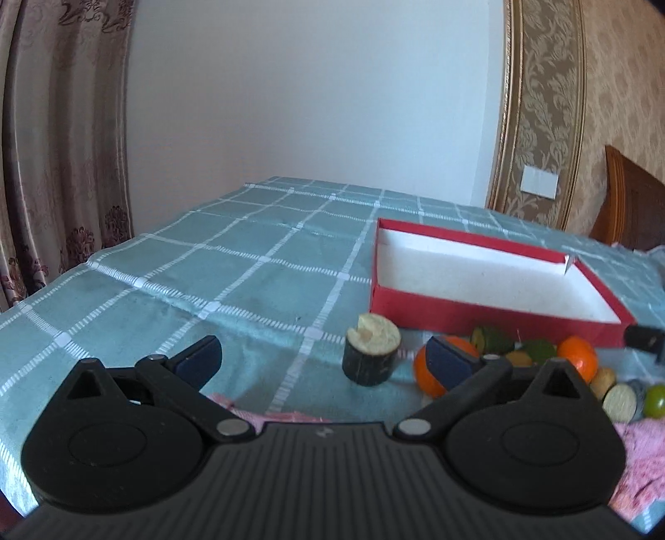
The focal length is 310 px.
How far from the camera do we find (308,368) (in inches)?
7.83

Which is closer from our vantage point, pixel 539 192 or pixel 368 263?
pixel 368 263

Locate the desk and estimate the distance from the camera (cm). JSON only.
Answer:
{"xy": [232, 266], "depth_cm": 31.9}

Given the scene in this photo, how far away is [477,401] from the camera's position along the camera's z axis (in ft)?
0.234

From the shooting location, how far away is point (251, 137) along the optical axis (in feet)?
2.879

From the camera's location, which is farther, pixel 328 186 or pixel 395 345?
pixel 328 186

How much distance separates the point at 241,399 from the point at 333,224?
0.339m

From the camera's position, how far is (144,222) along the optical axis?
97.3cm

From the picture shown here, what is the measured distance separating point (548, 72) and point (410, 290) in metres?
1.027

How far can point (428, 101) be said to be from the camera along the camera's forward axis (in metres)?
0.836

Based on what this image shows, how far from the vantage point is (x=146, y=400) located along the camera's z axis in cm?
8.3

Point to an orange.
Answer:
(424, 374)

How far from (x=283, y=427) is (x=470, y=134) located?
1055 mm

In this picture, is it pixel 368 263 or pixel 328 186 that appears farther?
pixel 328 186

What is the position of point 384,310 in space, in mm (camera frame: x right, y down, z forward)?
(47, 37, 239)

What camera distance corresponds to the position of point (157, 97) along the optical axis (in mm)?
798

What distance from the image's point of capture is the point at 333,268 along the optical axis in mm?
336

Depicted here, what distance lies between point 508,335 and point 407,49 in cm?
91.6

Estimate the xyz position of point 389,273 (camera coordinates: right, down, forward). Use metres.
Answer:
(0.070, 0.011, 0.330)

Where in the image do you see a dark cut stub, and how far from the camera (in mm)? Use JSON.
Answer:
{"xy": [371, 350], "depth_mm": 174}
